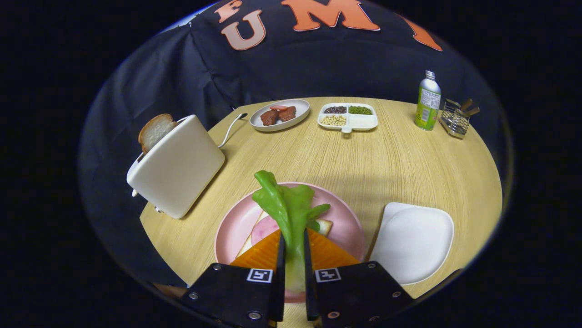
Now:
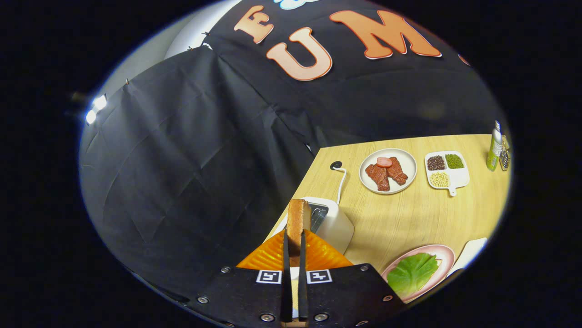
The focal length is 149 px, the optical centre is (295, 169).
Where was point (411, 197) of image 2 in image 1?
[294, 135]
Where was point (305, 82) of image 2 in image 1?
[241, 51]
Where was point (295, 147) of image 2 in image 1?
[221, 107]
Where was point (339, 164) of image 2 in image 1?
[245, 115]
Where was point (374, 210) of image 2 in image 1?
[251, 146]
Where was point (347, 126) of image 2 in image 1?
[269, 90]
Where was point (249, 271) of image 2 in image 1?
on the gripper
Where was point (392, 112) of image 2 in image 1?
[310, 75]
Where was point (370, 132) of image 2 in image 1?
[289, 95]
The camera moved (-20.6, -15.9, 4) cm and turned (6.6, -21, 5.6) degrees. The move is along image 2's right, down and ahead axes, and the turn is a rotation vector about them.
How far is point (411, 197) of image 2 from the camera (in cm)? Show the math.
Match in image 1: (294, 135)
Lens distortion: too large to triangulate
Depth ≈ 32.6 cm
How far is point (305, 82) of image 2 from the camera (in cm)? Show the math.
Match in image 1: (241, 51)
Lens distortion: too large to triangulate
Depth ≈ 65.6 cm
